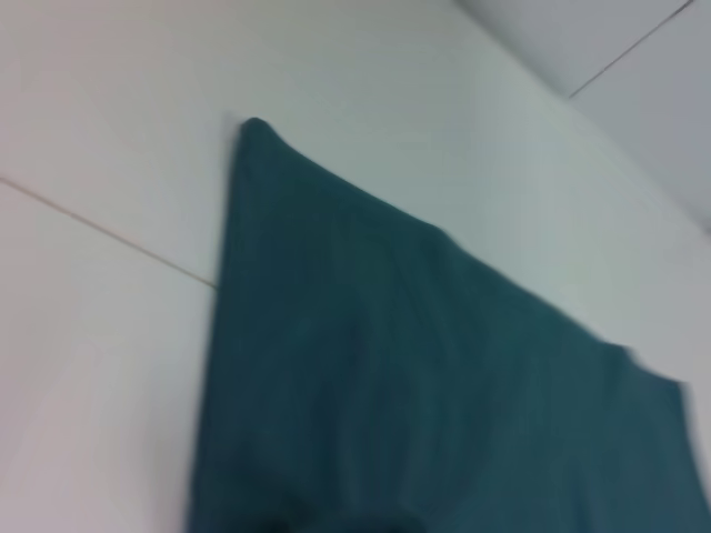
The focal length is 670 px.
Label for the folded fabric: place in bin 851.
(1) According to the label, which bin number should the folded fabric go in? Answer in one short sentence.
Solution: The folded fabric should go in bin 851.
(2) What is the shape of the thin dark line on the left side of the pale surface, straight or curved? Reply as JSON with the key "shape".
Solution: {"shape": "straight"}
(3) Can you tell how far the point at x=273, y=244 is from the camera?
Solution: 37.7 cm
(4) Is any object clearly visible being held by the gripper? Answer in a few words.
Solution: No, nothing clearly visible
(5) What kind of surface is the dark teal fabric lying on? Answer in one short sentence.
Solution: It is lying on a pale, smooth surface with a thin seam line.
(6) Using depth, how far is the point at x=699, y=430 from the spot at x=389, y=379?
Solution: 45.1 cm
